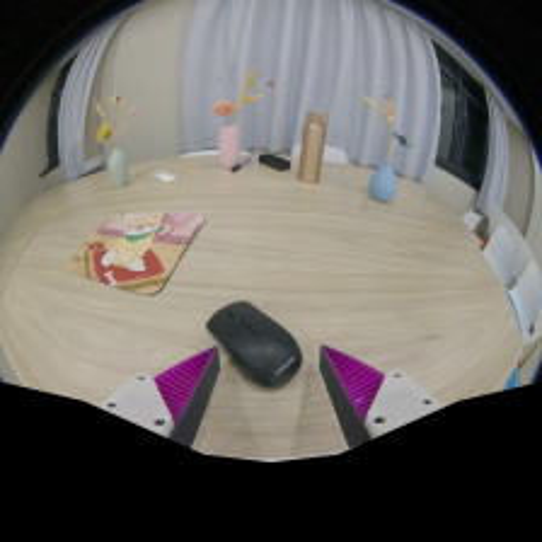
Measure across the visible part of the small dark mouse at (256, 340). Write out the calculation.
Physical span: about 5.6 cm
Opposite edges: (235, 363), (276, 321)
Span in pixels = sqrt((276 - 235)^2 + (363 - 321)^2) = 59 px
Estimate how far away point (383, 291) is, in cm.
28.6
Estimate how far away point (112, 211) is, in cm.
40.7
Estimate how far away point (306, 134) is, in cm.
48.1
